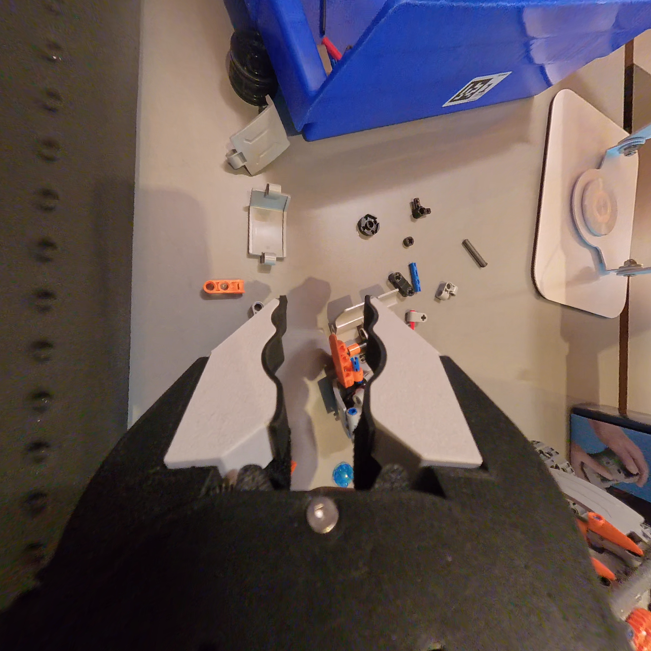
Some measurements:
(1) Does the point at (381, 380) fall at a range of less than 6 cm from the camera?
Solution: no
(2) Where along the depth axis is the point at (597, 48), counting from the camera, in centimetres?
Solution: 21.3 cm
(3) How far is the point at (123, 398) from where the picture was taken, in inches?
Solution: 5.6 in
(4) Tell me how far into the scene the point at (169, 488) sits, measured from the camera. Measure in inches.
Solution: 2.2 in
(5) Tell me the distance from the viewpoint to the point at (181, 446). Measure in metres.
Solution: 0.064 m
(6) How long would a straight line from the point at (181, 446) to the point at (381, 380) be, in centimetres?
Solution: 5.6 cm
